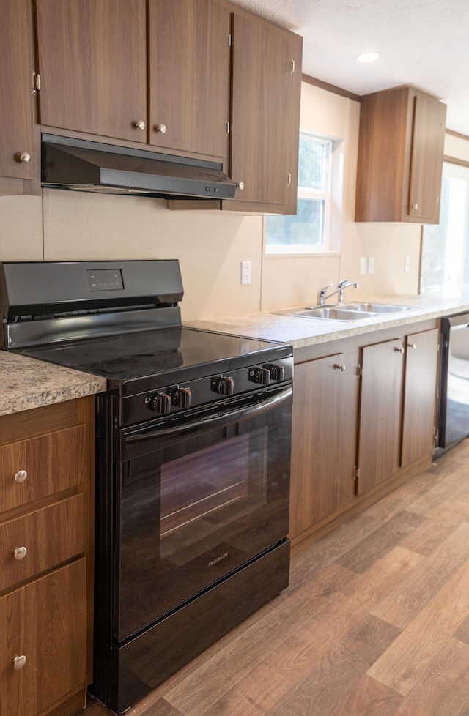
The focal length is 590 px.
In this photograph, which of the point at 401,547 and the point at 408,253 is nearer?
the point at 401,547

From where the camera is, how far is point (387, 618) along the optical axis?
2154 millimetres

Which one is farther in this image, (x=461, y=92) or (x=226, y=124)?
(x=461, y=92)

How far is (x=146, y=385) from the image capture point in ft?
5.15

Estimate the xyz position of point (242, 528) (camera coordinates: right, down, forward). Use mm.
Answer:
(29, 577, 2014)

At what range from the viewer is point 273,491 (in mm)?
2137

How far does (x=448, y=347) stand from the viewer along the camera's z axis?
11.5ft

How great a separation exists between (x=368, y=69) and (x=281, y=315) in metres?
1.43

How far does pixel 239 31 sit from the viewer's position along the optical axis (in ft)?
7.57

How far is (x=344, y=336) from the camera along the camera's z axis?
2537 millimetres

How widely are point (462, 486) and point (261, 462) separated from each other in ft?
5.90

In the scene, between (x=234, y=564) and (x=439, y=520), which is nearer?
(x=234, y=564)

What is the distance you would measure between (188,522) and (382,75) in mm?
2709

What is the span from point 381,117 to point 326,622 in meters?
2.86

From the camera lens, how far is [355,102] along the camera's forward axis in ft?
11.9

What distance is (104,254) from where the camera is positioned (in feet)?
7.61

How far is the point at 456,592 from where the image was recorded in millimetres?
2316

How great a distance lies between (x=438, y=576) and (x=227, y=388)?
133cm

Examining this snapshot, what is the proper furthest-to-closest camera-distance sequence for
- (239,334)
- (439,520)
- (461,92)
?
(461,92), (439,520), (239,334)

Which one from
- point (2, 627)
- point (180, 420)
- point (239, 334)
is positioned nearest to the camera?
point (2, 627)

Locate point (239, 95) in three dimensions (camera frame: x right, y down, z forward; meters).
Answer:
(0.02, -1.04, 2.35)

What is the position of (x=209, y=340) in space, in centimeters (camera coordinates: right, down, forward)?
(-9, -6, 217)

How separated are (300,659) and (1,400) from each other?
1295 mm
